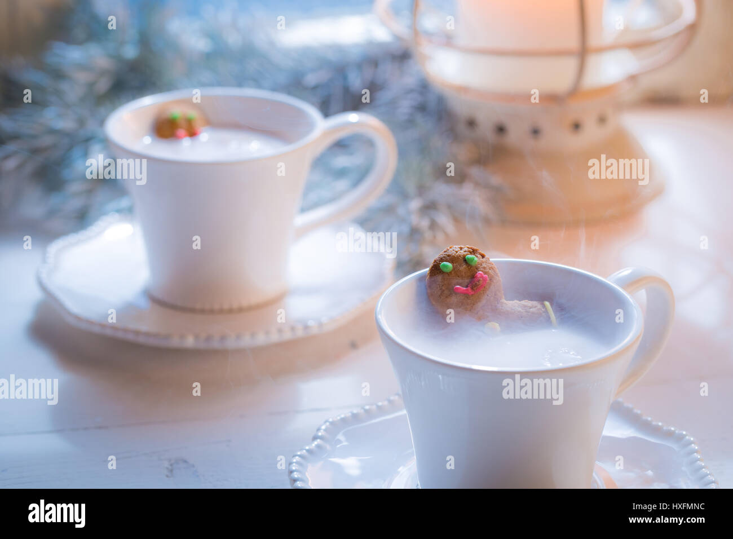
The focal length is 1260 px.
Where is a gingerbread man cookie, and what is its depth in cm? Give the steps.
Position in the image: (479, 290)
Edges: (431, 264), (556, 324)
Span in the image = sqrt((556 - 431)^2 + (324 - 264)^2) = 139 px
Physical span: about 5.1 cm
Depth = focal length * physical span / span in the image = 1260 * 5.1 / 139 = 46.2 cm
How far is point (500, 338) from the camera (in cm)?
46.2
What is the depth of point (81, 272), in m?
0.65
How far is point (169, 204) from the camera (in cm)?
60.0
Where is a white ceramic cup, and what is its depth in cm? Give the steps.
Position in the image: (525, 424)
Edges: (413, 442), (673, 304)
Span in the image = sqrt((673 - 413)^2 + (442 - 304)^2) = 294 px
Physical span: about 10.4 cm
Depth = focal length * physical span / span in the image = 1260 * 10.4 / 294 = 44.6 cm
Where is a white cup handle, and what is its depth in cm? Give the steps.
Position in the image: (651, 319)
Edges: (632, 385), (648, 269)
Span in the image = sqrt((648 - 632)^2 + (385 - 269)^2) = 117 px
Physical span: about 4.5 cm
Depth = focal length * physical span / span in the image = 1260 * 4.5 / 117 = 48.5 cm
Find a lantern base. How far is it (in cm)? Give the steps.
Position in the image: (578, 182)
Edges: (495, 179), (661, 173)
Span in the image = sqrt((661 - 495)^2 + (179 - 173)^2) = 166 px
Physical span: about 9.3 cm
Depth = focal length * physical span / span in the image = 1260 * 9.3 / 166 = 70.6 cm
